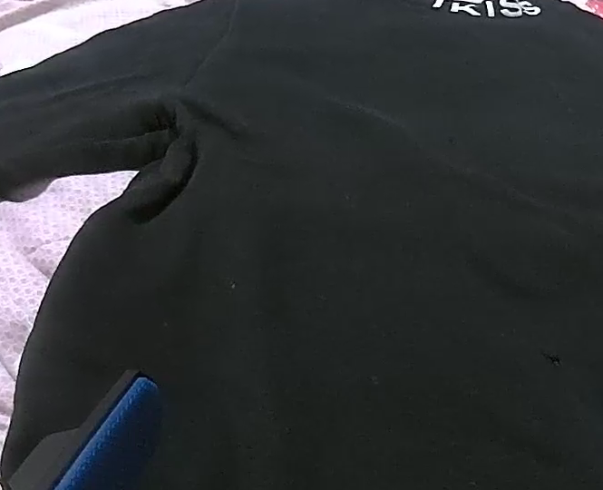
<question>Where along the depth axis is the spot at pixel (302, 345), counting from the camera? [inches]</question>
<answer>7.5 in.</answer>
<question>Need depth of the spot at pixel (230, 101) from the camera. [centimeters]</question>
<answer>29.3 cm.</answer>
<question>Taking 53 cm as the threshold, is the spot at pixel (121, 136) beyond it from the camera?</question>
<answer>Nope.</answer>
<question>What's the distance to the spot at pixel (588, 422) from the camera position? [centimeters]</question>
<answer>17.1 cm.</answer>
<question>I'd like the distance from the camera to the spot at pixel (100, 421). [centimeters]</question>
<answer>9.8 cm.</answer>
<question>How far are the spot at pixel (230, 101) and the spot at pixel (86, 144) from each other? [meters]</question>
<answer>0.081 m.</answer>
